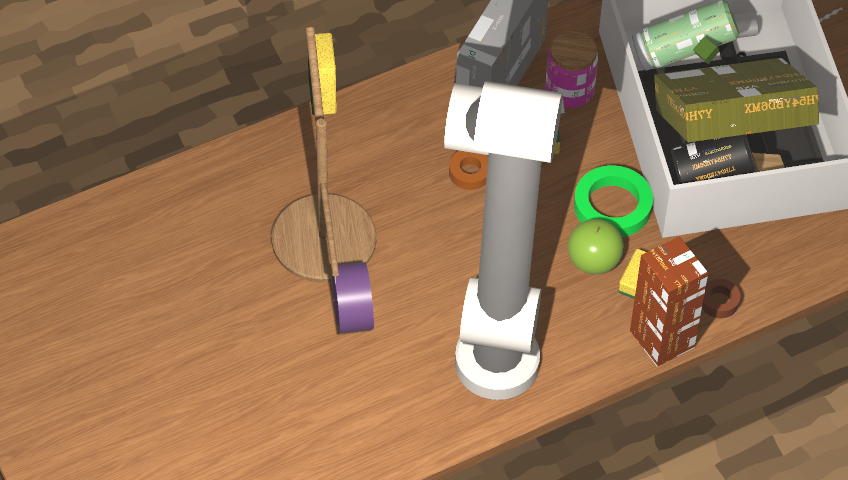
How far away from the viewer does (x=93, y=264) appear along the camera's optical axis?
12.554 feet

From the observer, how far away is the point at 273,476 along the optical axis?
3628 millimetres

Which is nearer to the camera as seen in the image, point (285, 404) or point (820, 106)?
point (285, 404)

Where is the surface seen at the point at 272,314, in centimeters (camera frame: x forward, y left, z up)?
(378.2, 21.8, -10.7)

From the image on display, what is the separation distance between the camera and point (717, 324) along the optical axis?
12.416ft

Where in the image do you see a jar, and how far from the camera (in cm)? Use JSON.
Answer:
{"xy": [685, 34], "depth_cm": 397.3}

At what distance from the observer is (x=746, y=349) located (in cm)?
483.3

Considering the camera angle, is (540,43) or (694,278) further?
(540,43)

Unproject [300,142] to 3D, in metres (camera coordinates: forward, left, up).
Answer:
(3.961, 0.186, 0.147)

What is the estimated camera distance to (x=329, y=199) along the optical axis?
12.741 ft

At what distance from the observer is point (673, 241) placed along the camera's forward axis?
11.914 feet

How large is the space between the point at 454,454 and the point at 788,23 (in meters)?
0.938

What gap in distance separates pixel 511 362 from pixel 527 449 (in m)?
1.048

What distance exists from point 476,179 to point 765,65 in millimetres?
465

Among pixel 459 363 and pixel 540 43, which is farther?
pixel 540 43

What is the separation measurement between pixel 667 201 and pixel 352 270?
0.479 metres

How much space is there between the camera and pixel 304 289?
3807 millimetres

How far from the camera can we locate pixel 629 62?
391.0cm
